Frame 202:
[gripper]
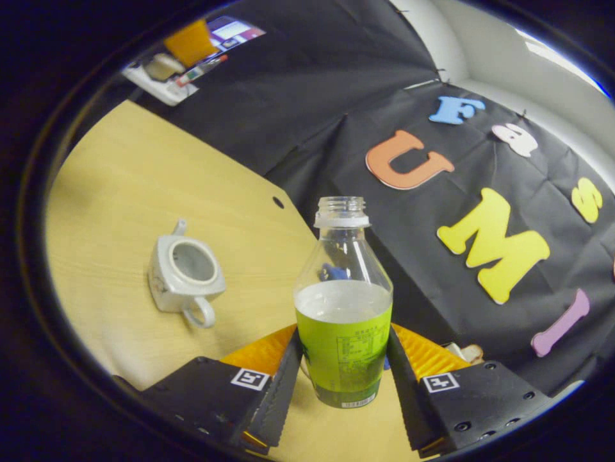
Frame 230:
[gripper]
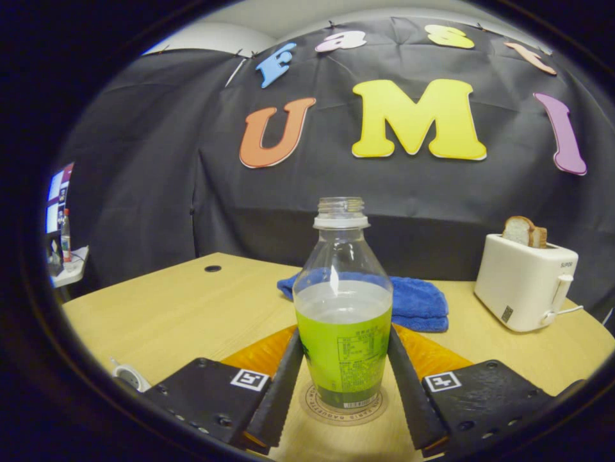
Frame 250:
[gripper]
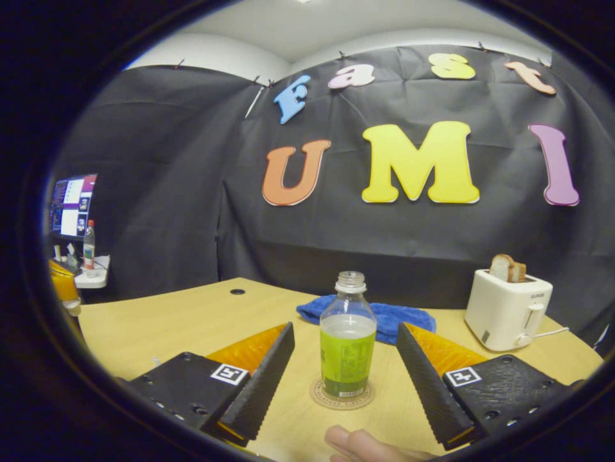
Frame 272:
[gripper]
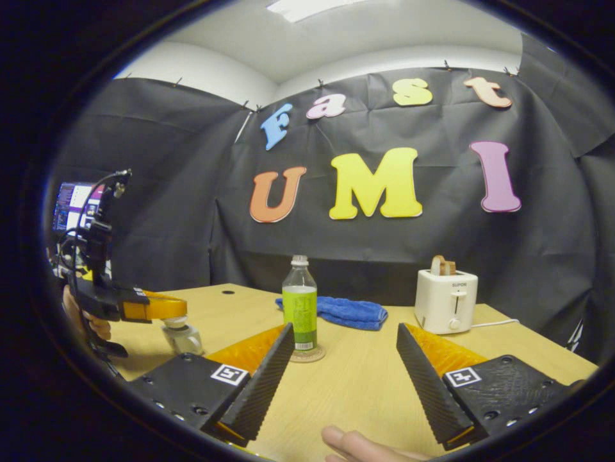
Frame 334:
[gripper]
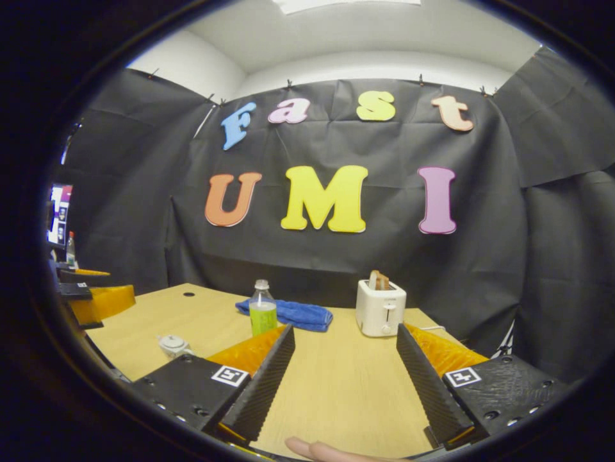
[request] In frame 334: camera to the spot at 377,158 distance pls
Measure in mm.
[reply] 796mm
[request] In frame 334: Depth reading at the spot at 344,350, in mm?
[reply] 442mm
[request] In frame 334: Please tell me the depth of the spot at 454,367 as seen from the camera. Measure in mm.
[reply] 61mm
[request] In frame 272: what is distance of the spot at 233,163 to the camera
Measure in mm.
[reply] 1393mm
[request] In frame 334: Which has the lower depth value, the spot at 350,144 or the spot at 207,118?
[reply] The spot at 350,144
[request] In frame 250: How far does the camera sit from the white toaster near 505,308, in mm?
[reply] 205mm
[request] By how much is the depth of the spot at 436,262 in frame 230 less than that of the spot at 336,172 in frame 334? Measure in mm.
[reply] 412mm
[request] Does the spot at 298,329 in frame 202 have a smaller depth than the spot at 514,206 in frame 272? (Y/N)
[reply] Y
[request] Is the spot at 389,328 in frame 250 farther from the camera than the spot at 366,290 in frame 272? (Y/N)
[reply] N
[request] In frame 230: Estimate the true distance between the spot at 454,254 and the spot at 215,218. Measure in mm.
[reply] 952mm
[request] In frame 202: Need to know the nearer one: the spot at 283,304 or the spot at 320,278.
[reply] The spot at 320,278
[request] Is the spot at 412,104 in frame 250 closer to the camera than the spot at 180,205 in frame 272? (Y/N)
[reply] Y
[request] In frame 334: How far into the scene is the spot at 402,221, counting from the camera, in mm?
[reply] 706mm
